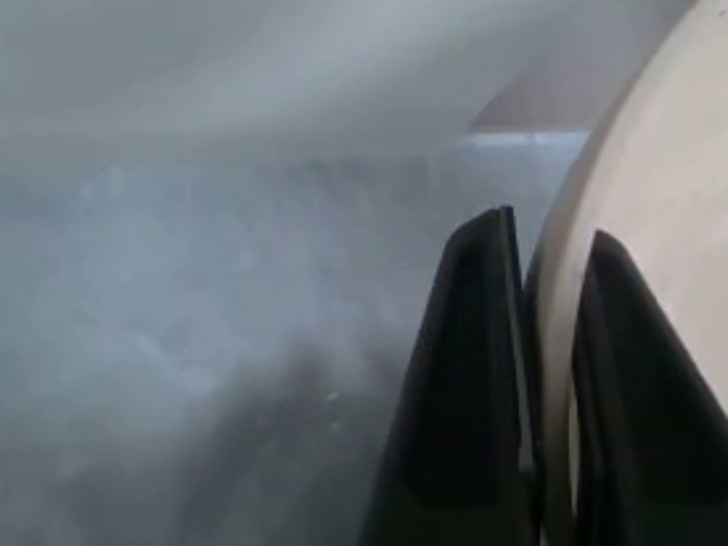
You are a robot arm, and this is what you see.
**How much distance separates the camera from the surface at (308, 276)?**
81.1 centimetres

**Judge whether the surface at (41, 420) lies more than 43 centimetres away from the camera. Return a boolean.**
true

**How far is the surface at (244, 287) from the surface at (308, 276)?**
5.8 centimetres

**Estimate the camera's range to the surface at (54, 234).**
77.7 centimetres

